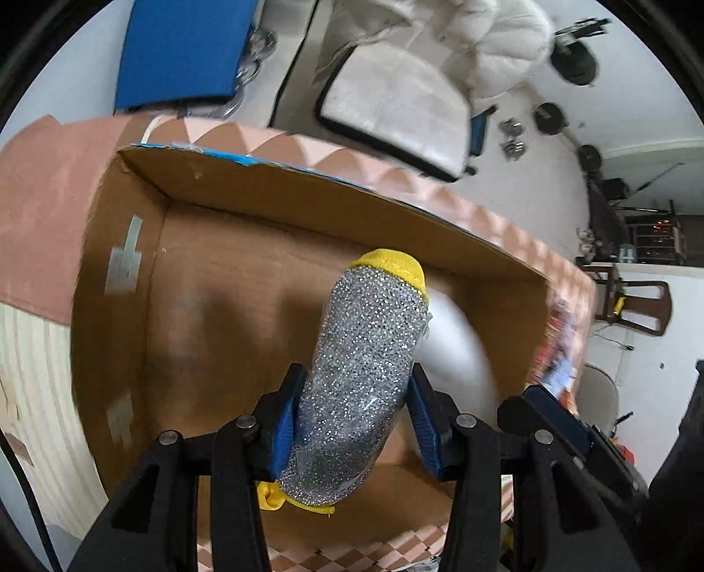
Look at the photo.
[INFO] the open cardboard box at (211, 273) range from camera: 20 cm.
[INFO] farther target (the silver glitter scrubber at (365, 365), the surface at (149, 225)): The surface at (149, 225).
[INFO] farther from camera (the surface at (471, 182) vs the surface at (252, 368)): The surface at (471, 182).
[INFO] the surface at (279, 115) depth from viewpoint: 81 cm.
